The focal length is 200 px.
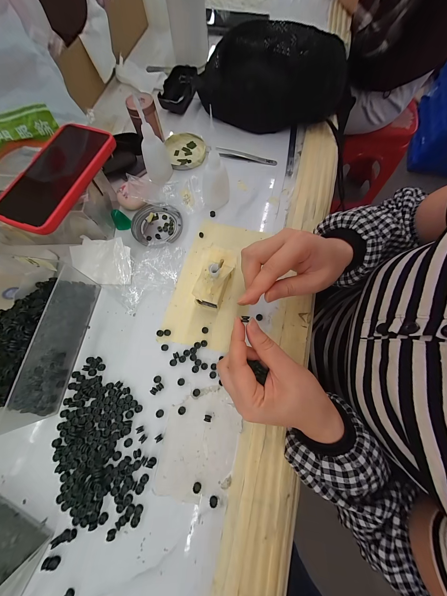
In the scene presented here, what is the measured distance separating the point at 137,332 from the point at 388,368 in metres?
0.290

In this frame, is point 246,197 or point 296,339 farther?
point 246,197

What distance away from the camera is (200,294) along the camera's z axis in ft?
0.803

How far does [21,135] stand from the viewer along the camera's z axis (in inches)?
12.39

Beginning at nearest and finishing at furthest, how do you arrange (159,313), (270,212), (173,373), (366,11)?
(173,373) → (159,313) → (270,212) → (366,11)

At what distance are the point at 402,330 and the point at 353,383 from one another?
2.96 inches

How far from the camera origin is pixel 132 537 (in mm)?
205

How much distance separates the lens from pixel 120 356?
26.2 centimetres

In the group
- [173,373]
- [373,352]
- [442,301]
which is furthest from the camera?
[173,373]

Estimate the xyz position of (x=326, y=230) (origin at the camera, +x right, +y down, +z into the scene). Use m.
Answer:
(0.139, -0.090, 0.271)

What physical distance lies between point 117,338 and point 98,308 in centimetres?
5.4

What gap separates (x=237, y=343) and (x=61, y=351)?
0.236 metres

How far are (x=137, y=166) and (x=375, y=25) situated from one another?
659mm

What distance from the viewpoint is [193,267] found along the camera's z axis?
0.302m

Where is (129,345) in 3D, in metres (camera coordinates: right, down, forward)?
(-0.126, 0.064, 0.267)

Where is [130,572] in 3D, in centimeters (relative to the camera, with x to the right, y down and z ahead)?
(-9.5, 27.8, 19.6)

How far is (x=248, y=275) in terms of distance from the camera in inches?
7.90

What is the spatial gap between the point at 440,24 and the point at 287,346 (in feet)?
3.236

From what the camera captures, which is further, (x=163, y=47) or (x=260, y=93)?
(x=163, y=47)

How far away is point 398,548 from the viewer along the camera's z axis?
191 mm

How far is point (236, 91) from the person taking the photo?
1.120 feet

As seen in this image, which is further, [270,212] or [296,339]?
[270,212]

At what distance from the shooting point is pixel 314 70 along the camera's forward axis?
0.339 metres
